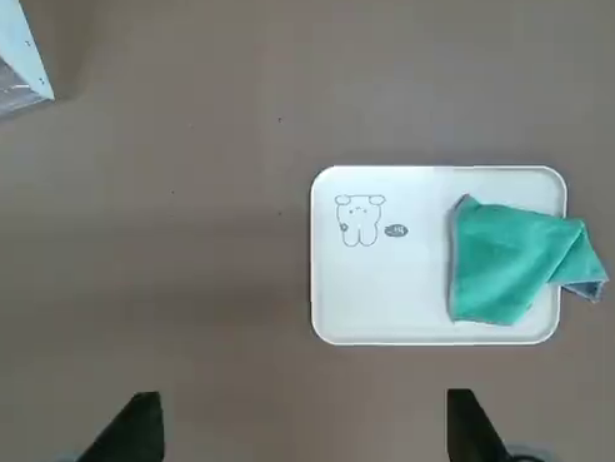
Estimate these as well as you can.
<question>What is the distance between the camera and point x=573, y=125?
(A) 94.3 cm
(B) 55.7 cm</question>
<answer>B</answer>
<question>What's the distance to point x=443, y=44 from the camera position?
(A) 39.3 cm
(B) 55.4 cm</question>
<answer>B</answer>
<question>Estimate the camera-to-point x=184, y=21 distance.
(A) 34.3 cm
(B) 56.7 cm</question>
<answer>B</answer>
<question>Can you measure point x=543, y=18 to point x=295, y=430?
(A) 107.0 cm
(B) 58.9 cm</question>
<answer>B</answer>
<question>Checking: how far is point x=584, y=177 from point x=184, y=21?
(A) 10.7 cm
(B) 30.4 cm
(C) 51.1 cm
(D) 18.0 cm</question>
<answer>C</answer>
